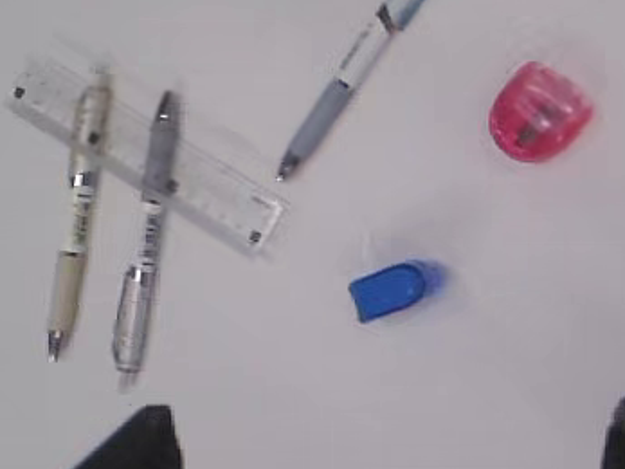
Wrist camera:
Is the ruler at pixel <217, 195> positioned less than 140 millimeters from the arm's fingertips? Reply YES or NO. NO
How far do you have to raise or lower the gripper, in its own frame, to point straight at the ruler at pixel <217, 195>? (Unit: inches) 3.4 inches down
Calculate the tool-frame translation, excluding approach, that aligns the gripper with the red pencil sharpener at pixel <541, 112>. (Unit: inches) 2.8 inches to the right / 1.3 inches down
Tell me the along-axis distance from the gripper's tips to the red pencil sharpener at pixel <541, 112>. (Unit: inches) 10.5 inches
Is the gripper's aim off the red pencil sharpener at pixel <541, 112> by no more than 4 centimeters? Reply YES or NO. NO
